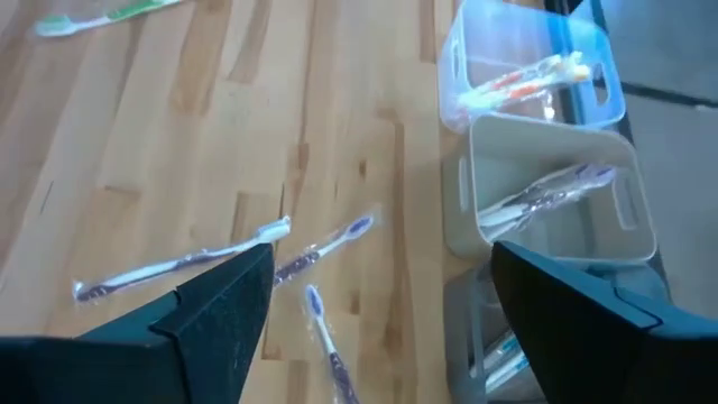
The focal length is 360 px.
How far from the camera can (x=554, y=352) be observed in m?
0.080

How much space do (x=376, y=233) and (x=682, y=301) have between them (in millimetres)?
1714

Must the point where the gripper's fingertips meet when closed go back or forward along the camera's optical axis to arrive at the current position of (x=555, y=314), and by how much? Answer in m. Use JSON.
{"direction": "back", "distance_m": 0.030}

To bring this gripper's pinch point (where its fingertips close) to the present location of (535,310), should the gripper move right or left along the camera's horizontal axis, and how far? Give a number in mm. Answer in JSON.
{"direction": "right", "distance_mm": 32}

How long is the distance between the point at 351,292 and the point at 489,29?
396 millimetres

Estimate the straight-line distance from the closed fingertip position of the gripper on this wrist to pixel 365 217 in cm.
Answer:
27.8

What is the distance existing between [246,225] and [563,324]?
12.63 inches

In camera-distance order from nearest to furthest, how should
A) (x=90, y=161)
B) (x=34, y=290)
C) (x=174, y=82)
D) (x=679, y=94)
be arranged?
(x=34, y=290) → (x=90, y=161) → (x=174, y=82) → (x=679, y=94)

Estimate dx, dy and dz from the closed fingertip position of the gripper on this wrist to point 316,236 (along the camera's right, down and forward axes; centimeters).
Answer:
(-5.1, 2.0, 26.1)

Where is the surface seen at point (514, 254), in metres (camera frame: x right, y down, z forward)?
(0.042, 0.015, 0.096)

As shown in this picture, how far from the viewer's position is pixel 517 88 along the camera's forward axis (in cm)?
44.1

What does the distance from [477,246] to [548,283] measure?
259mm

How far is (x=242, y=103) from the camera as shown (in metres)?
0.401

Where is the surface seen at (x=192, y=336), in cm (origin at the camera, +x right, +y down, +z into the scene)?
(-2.8, 2.3, 6.1)

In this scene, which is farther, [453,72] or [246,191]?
[453,72]

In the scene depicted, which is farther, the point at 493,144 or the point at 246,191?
the point at 493,144

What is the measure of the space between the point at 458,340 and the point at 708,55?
2678mm

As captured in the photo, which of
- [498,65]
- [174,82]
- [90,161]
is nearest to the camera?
[90,161]

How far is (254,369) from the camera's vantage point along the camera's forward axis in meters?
0.320

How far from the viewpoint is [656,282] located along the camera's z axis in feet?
1.135

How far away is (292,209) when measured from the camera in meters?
0.374

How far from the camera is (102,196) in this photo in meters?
0.340

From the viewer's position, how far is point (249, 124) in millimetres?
395

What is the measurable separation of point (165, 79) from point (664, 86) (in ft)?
7.778

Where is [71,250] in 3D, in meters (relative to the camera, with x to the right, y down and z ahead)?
(-0.253, 0.047, 0.320)

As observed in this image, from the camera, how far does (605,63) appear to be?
0.442 metres
